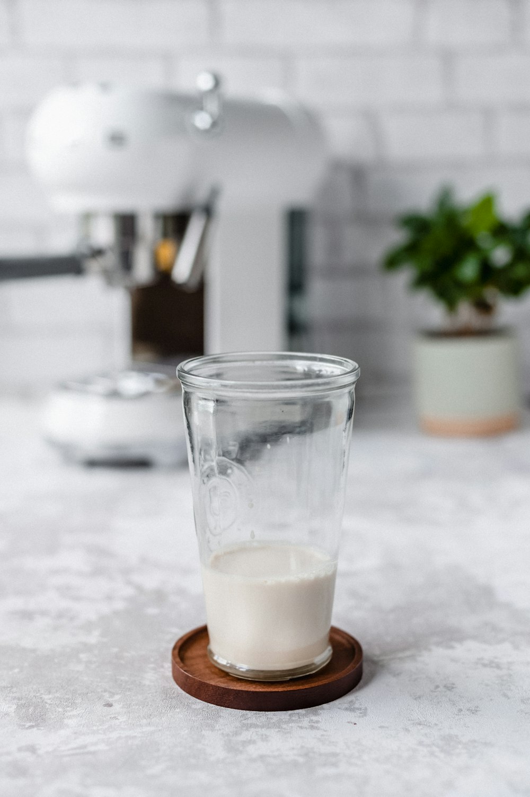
[request] quick q: the glass rim at [269, 387] farther from cam than the metal lever on machine at [194, 245]? Yes or no?
[reply] no
[request] quick q: the ceramic plant pot at [467, 383] farther from cam than the surface at [82, 674]? Yes or no?
[reply] yes
[request] quick q: the wooden coaster at [265, 691] farther from cam than the white espresso machine body at [187, 171]? Yes or no?
[reply] no
[request] quick q: the clear drinking glass at [268, 503] farther from cam than the surface at [138, 321]? Yes or no?
[reply] no
